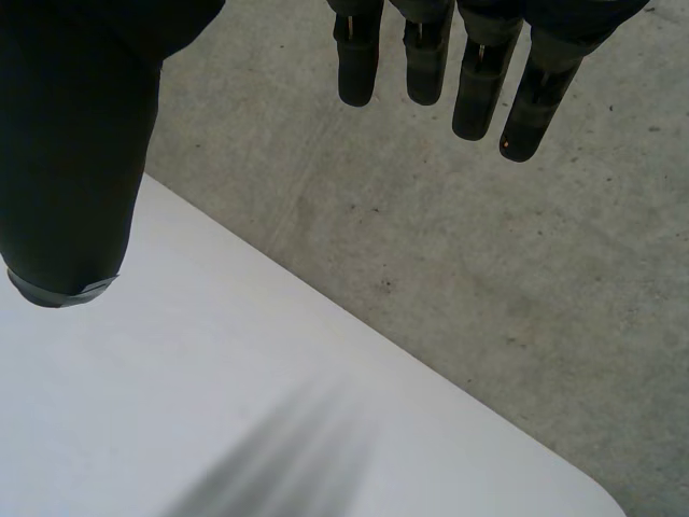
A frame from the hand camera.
Query: Now find how far the spot at 282,346 is from the spot at 536,358. I need it in m. Reply in plain English.
Result: The 3D distance between the spot at 536,358 and the spot at 282,346 comes to 0.378m.
Query: Is the spot at 282,346 at less than 0.33m from the camera?
Result: No.
Query: Find the distance between the spot at 605,240 and the camera. I need it in m. Reply in plain English.
Result: In this image, the depth of the spot at 605,240 is roughly 0.572m.
Query: Estimate the camera's range to the spot at 536,358. I need it in m. Reply in plain English.
Result: In this image, the depth of the spot at 536,358 is roughly 0.620m.
Query: Depth estimate for the spot at 314,52, please. I need it in m. Reply in plain English.
Result: The depth of the spot at 314,52 is 0.673m.
